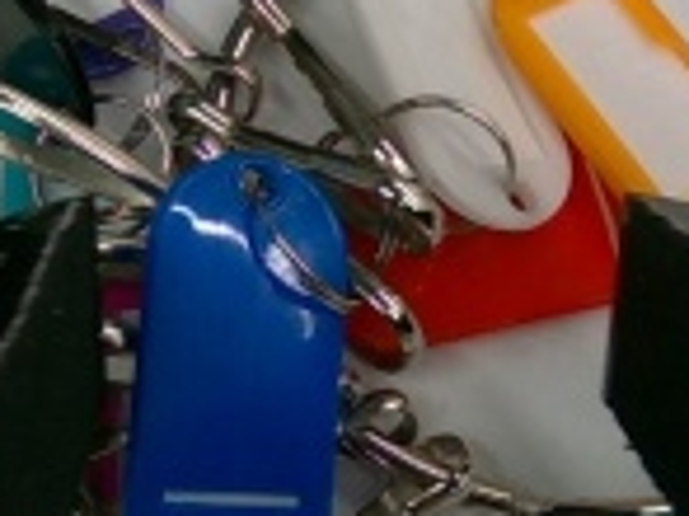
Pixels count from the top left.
[request] Please compute the straight-line distance between the spot at pixel (353,508) and the blue tag at (232,387). (in centimetres)
(Use not visible if it's out of view.)
[reply] 2.8 centimetres
